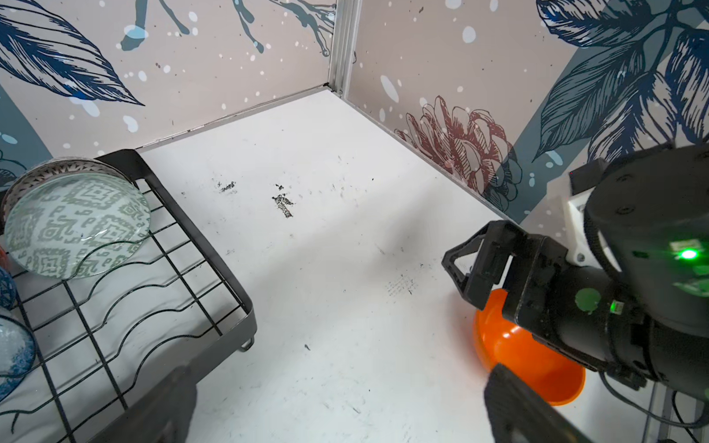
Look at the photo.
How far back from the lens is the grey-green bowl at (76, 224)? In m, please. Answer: 0.329 m, roughly.
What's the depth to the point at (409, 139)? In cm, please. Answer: It's roughly 68.5 cm from the lens.
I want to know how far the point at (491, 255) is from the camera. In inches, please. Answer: Roughly 9.3 in.
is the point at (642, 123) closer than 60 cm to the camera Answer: yes
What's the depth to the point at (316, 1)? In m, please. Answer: It's roughly 0.580 m from the lens.
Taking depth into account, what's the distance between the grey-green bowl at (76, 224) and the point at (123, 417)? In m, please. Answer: About 0.375 m.
